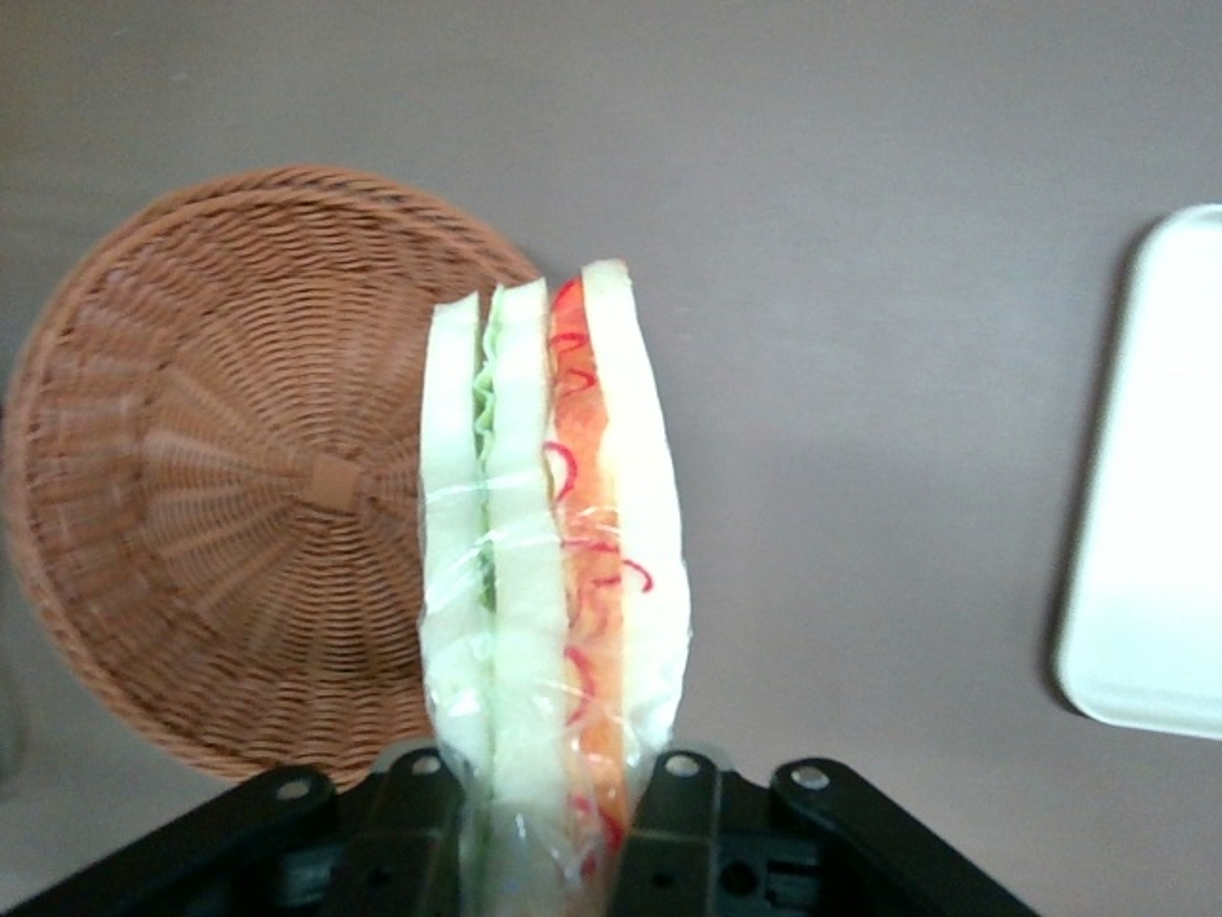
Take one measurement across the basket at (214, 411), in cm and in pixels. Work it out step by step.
Actual size: about 27.9 cm
Opposite edges: (174, 751), (312, 169)
Apparent size = sqrt((312 - 174)^2 + (751 - 169)^2) = 598 px
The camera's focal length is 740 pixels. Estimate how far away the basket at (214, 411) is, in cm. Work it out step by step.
Distance from the camera = focal length * actual size / apparent size = 740 * 27.9 / 598 = 34.5 cm
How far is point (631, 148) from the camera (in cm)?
37.3
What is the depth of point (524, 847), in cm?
11.1
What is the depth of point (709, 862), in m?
0.088
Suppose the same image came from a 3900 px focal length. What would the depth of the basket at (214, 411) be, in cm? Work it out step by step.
Distance from the camera = focal length * actual size / apparent size = 3900 * 27.9 / 598 = 182.0 cm
